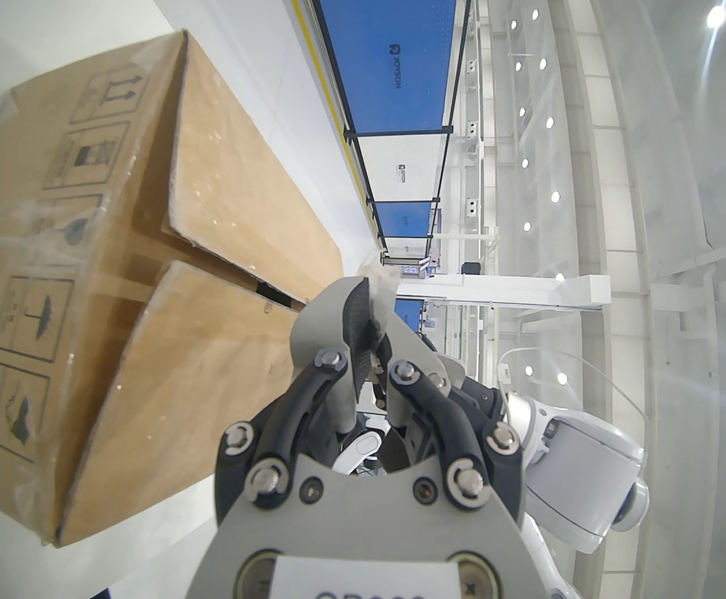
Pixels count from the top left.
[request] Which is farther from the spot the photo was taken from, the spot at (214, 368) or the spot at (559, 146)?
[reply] It would be the spot at (559, 146).
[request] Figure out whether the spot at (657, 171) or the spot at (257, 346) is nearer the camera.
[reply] The spot at (257, 346) sits closer.
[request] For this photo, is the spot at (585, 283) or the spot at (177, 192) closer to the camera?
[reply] That would be the spot at (177, 192).
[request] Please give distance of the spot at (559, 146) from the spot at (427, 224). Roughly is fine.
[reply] Around 12 ft, point to point.
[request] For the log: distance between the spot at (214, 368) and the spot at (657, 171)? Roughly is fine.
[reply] approx 21 ft
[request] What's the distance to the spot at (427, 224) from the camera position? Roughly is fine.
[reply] It's roughly 15 ft from the lens.
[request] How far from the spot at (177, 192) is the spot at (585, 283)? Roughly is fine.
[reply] Looks like 19 ft.
